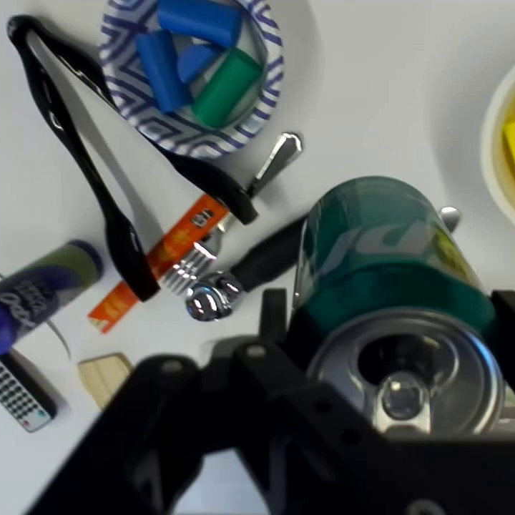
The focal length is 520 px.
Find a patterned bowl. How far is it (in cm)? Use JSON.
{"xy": [269, 79], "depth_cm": 39.6}
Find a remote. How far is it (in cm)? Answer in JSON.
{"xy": [11, 389], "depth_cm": 60.4}
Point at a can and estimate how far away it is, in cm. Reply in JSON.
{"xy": [379, 235], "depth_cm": 16.2}
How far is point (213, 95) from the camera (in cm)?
42.0
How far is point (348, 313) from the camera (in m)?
0.14
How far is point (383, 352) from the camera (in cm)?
14.1
